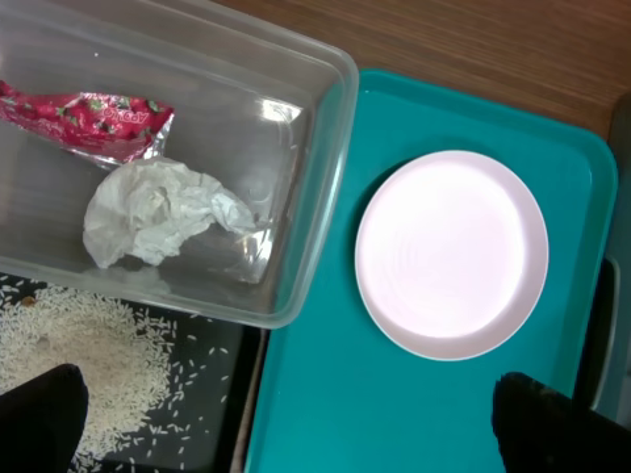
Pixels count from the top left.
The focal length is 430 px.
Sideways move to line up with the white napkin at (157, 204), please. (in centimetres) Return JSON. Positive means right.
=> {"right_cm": -10.3}
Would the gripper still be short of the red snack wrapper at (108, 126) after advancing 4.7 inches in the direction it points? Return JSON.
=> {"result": true}
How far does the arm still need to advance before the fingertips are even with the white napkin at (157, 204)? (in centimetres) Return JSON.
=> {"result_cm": 23.1}
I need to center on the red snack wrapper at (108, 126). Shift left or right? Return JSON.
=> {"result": "left"}
